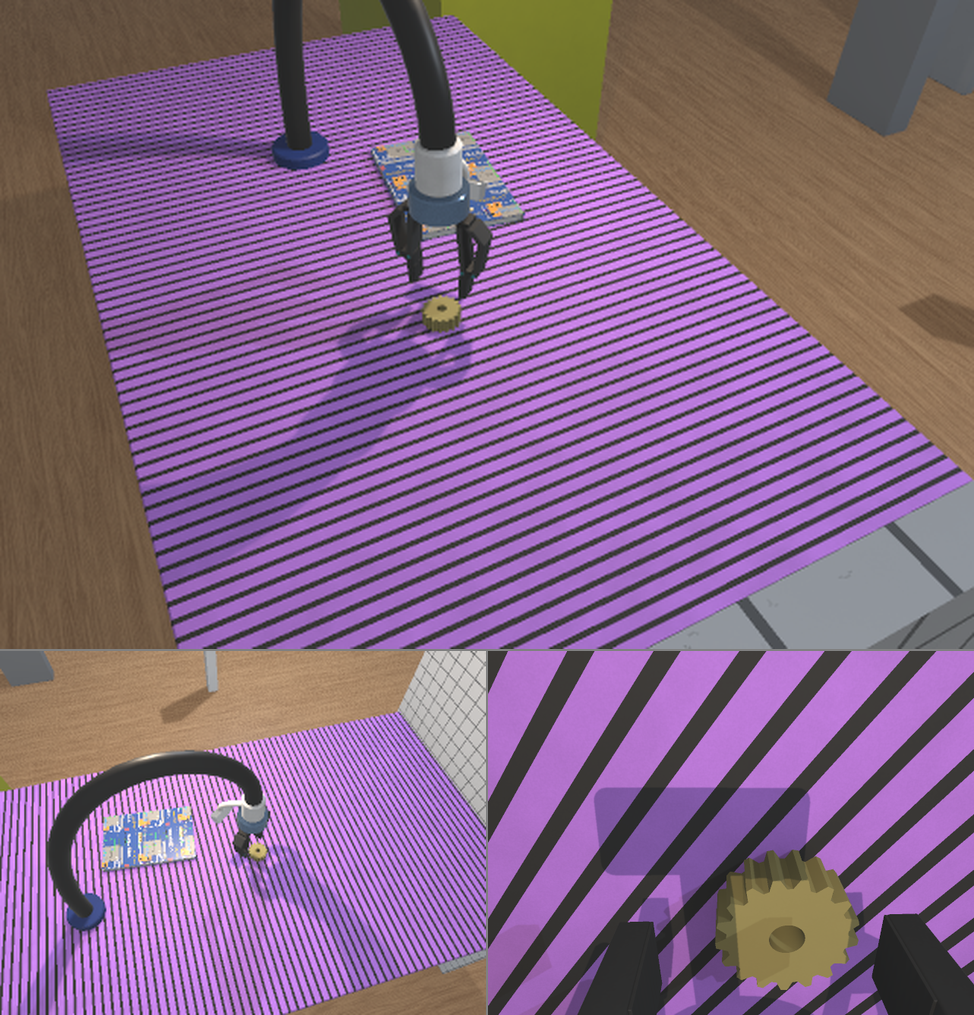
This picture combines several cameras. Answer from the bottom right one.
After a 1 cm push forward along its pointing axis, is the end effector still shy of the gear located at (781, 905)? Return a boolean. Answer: true
